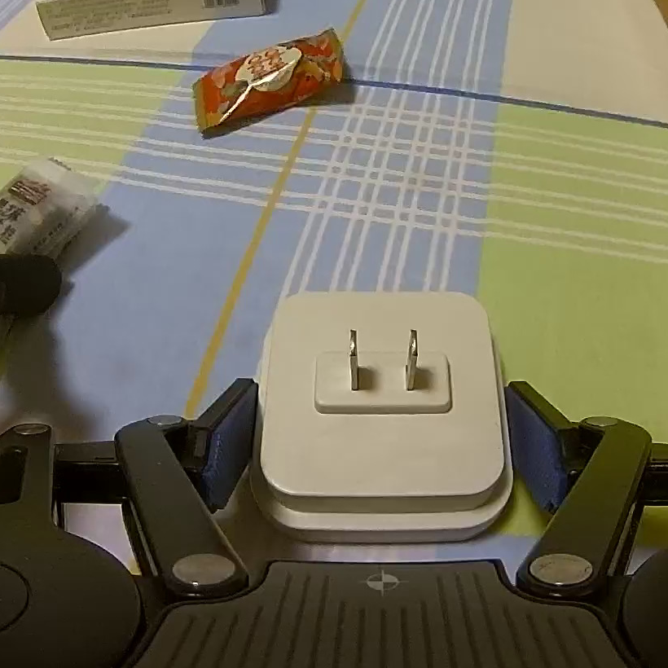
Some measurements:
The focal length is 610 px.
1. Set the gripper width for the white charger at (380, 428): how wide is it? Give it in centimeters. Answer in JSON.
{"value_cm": 5.1}
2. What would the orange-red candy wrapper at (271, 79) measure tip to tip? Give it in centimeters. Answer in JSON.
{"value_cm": 6.5}
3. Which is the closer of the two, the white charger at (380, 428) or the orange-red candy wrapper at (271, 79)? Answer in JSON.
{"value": "white charger"}
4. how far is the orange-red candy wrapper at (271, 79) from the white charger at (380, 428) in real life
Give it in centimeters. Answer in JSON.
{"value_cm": 16.5}
